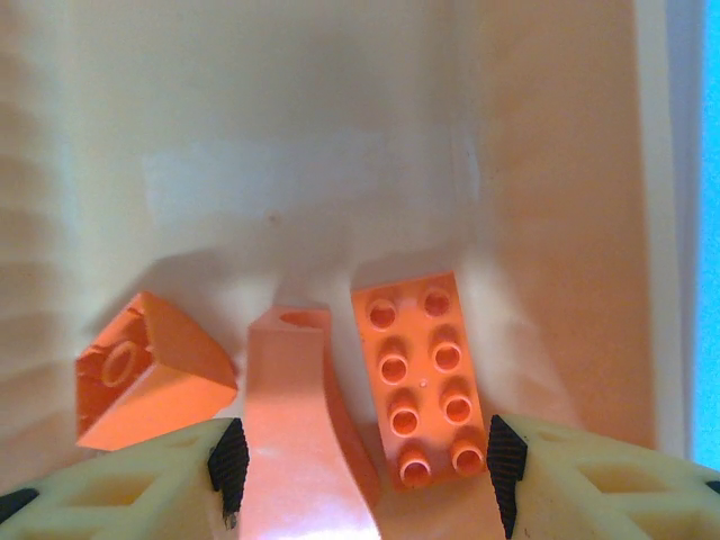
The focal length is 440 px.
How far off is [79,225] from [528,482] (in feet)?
0.46

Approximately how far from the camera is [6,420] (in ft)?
0.41

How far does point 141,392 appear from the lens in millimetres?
112

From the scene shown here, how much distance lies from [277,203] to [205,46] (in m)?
0.05

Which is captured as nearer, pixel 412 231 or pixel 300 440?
pixel 300 440

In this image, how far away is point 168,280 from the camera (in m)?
0.14

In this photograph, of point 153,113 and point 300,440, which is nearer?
point 300,440

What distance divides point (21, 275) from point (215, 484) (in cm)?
10.3

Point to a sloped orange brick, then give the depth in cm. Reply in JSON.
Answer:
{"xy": [152, 377], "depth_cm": 11.2}

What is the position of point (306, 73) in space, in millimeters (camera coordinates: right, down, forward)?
(-17, -60, 134)

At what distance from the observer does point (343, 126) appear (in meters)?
0.14

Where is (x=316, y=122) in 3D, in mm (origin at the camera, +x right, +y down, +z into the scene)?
(-14, -46, 135)

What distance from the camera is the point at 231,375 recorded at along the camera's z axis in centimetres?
13.3

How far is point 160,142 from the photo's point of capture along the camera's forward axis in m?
0.14

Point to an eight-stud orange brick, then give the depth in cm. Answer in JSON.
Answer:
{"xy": [422, 383], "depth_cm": 13.0}

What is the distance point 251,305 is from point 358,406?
0.154ft

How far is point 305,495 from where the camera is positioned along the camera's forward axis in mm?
112

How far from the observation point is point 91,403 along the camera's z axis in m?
0.12
